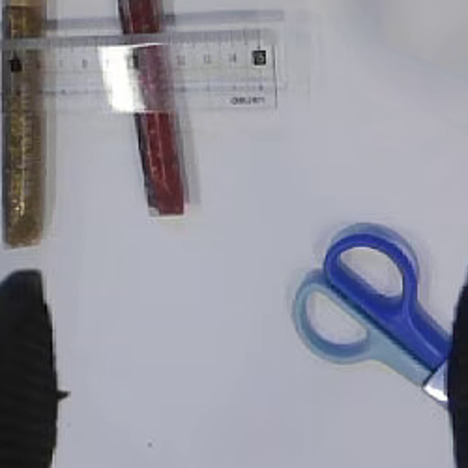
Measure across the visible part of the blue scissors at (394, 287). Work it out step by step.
Physical size ≈ 4.5 cm
Edges: (367, 359), (410, 248)
Apparent size = √((410 − 367)² + (359 − 248)²) = 119 px
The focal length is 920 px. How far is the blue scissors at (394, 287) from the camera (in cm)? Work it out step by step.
Depth = focal length × physical size ÷ apparent size = 920 × 4.5 ÷ 119 = 34.8 cm
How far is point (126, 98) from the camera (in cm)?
35.5
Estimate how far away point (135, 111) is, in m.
0.353
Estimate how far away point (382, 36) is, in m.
0.325
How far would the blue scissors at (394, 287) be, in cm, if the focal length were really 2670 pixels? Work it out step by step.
Depth = focal length × physical size ÷ apparent size = 2670 × 4.5 ÷ 119 = 101.0 cm
